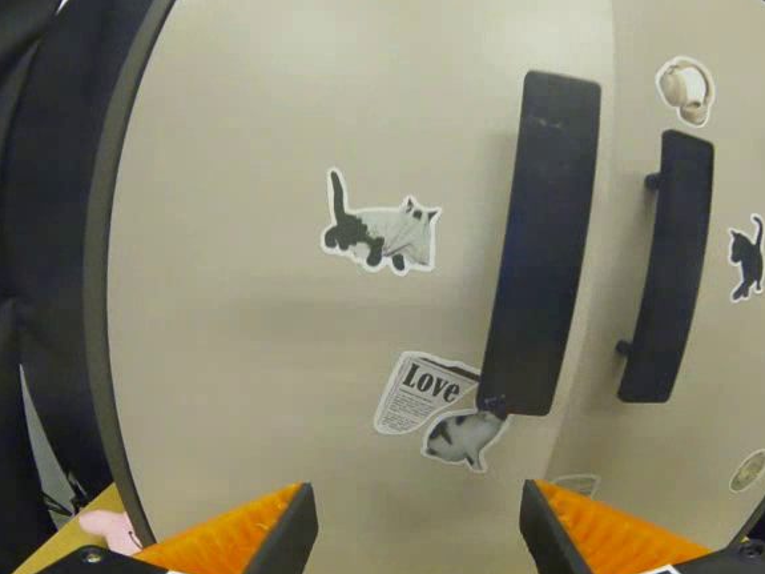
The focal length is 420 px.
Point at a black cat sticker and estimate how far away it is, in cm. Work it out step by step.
Location: (375, 235)
Opposite edges: (329, 212), (434, 250)
Size in the image = √((434 - 329)² + (250 - 212)²) = 112 px
Real size ≈ 4.9 cm
Distance from the camera = focal length · real size / size in the image = 420 · 4.9 / 112 = 18.4 cm
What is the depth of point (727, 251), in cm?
19.9
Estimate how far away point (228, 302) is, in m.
0.18
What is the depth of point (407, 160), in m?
0.18
